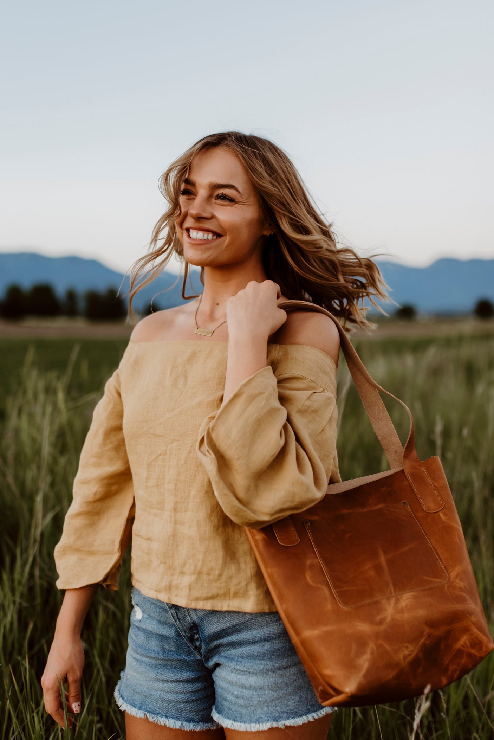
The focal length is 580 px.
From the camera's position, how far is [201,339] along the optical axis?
1282 mm

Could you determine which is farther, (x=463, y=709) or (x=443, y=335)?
(x=443, y=335)

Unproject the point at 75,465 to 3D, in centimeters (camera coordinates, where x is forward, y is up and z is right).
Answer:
(294, -49, -88)

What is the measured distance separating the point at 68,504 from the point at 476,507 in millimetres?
1918

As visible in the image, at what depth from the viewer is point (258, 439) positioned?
1.00 meters

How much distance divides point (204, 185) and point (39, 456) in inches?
81.8

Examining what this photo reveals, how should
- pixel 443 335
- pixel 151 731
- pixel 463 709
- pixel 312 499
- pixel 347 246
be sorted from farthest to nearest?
pixel 443 335, pixel 463 709, pixel 347 246, pixel 151 731, pixel 312 499

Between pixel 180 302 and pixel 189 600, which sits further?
pixel 180 302

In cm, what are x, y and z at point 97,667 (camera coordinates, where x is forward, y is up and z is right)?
(186, -98, -49)

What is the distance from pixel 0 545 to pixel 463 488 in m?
2.59

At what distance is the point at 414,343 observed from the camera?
857 inches

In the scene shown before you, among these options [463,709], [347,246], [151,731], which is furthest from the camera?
[463,709]

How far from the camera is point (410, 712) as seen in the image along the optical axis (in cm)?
192

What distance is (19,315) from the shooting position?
56.2m

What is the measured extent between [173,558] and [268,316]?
53 cm

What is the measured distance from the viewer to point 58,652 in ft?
4.36

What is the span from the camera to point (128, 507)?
4.58 ft

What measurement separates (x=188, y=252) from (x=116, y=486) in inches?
23.2

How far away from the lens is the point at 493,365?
28.2 feet

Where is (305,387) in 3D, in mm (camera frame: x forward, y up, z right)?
(1142, -35, 115)

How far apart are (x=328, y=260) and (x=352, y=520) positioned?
2.20ft

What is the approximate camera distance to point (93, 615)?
2.21 metres

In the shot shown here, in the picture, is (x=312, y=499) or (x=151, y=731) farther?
(x=151, y=731)
